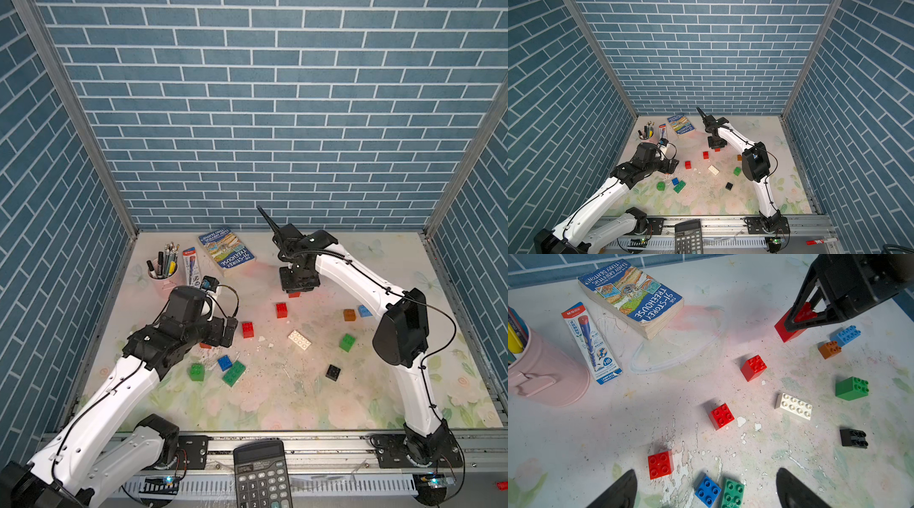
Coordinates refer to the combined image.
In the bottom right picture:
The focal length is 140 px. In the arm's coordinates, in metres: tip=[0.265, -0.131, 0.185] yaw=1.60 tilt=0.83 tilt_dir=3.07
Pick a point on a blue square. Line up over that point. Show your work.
Blue square: at (707, 490)
Spot straight below the gripper: (695, 456)
Gap right in the image: about 0.019 m
Gap up in the image: about -0.047 m
Image right, in the arm's axes = (cos(yaw), sin(yaw)) = (cos(1.60), sin(1.60)) = (-0.029, 1.000)
Image up, in the arm's axes = (-sin(yaw), cos(yaw)) = (-1.000, -0.029)
Move = gap right * image right + gap up * image up = 0.019 * (-0.029, 1.000) + (-0.047) * (-1.000, -0.029) = (0.046, 0.020) m
New position = tip + move = (0.265, -0.131) + (0.046, 0.020) = (0.311, -0.111) m
Distance to move = sqrt(0.046^2 + 0.020^2) = 0.050 m
Lined up to begin with (within 0.02 m)? 0.050 >= 0.02, so no
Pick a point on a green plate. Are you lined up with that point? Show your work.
Green plate: at (732, 494)
Spot straight below the gripper: (695, 456)
Gap right in the image: about 0.061 m
Gap up in the image: about -0.052 m
Image right, in the arm's axes = (cos(yaw), sin(yaw)) = (cos(1.60), sin(1.60)) = (-0.029, 1.000)
Image up, in the arm's axes = (-sin(yaw), cos(yaw)) = (-1.000, -0.029)
Move = gap right * image right + gap up * image up = 0.061 * (-0.029, 1.000) + (-0.052) * (-1.000, -0.029) = (0.050, 0.063) m
New position = tip + move = (0.265, -0.131) + (0.050, 0.063) = (0.315, -0.068) m
Distance to move = sqrt(0.050^2 + 0.063^2) = 0.080 m
Lined up (within 0.02 m)? 0.080 >= 0.02, so no
